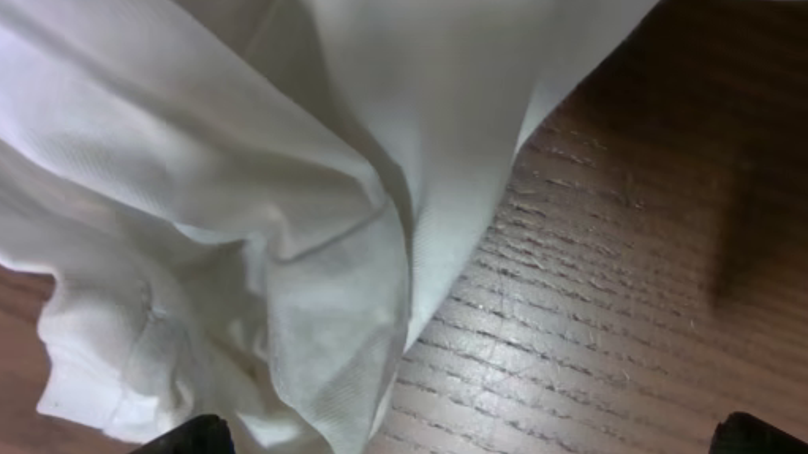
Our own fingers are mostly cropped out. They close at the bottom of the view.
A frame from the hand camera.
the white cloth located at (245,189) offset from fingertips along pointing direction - 8 mm.
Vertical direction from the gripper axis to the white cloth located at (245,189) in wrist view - Up.
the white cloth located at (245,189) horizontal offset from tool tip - 36 mm left.
